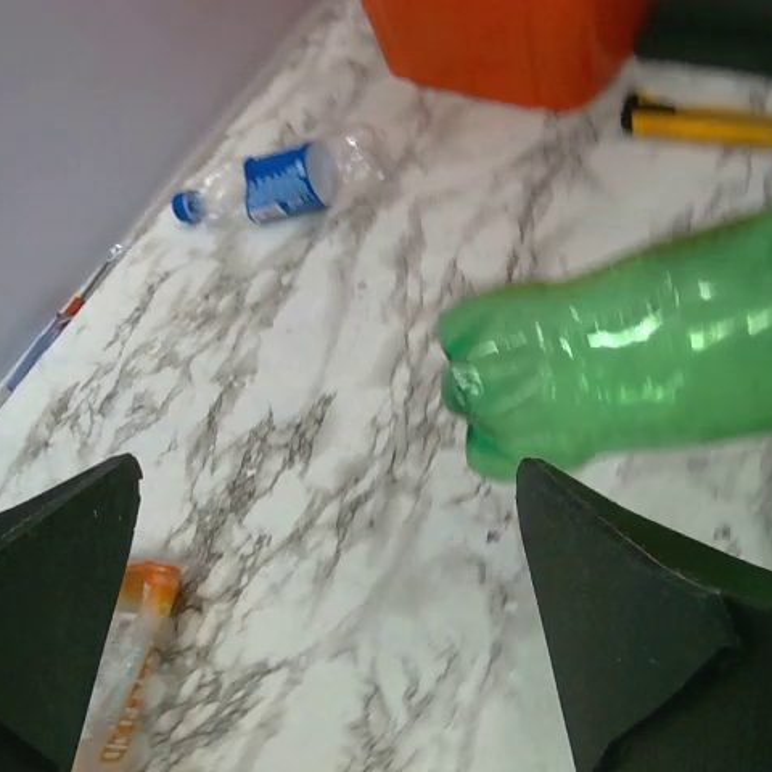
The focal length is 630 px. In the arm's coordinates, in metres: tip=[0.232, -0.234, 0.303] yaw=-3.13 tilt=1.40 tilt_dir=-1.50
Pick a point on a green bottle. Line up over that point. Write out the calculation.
Green bottle: at (721, 333)
Going straight down, the gripper lands at: (514, 641)
Offset right in the picture ~ 0.097 m
Offset up in the picture ~ 0.037 m
Picture right, in the arm's axes = (cos(yaw), sin(yaw)) = (cos(-3.13), sin(-3.13)) = (-1.000, -0.012)
Picture up, in the arm's axes = (-sin(yaw), cos(yaw)) = (0.012, -1.000)
Move = offset right * picture right + offset up * picture up = 0.097 * (-1.000, -0.012) + 0.037 * (0.012, -1.000) = (-0.097, -0.038) m
New position = tip + move = (0.232, -0.234) + (-0.097, -0.038) = (0.135, -0.272) m
Distance to move = sqrt((-0.097)**2 + (-0.038)**2) = 0.104 m
Lined up to begin with (within 0.02 m)? 0.104 >= 0.02, so no
